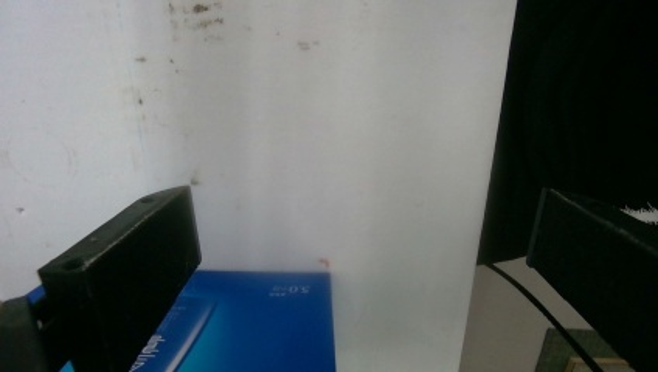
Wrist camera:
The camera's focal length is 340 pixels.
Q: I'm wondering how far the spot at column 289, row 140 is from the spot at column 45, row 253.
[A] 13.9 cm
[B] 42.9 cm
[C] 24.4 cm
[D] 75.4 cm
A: C
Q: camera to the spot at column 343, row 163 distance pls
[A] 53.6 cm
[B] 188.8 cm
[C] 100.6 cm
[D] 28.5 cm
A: D
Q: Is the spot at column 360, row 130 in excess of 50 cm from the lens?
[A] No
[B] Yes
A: A
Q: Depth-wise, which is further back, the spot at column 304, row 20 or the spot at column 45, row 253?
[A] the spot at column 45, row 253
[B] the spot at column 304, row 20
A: A
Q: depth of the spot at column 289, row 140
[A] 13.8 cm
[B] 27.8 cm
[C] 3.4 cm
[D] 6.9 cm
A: B
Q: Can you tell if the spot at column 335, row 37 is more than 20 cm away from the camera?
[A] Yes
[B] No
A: A
